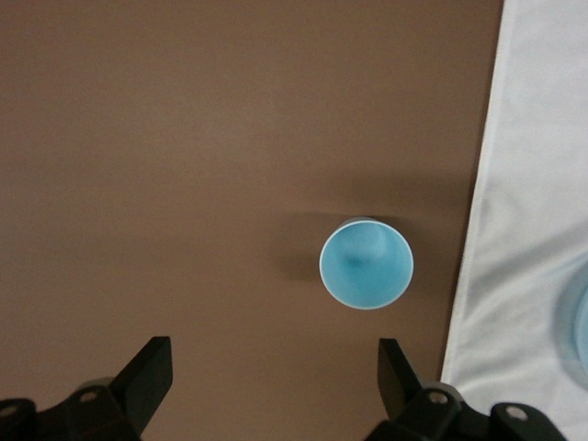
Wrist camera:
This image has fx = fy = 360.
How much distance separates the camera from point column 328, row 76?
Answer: Roughly 0.346 m
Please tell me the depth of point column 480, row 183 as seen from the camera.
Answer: Roughly 0.349 m
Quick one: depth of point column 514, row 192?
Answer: Roughly 0.347 m
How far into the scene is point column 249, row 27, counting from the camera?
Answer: Roughly 0.346 m
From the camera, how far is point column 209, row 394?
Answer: Roughly 0.423 m
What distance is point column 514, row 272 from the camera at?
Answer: Roughly 0.360 m
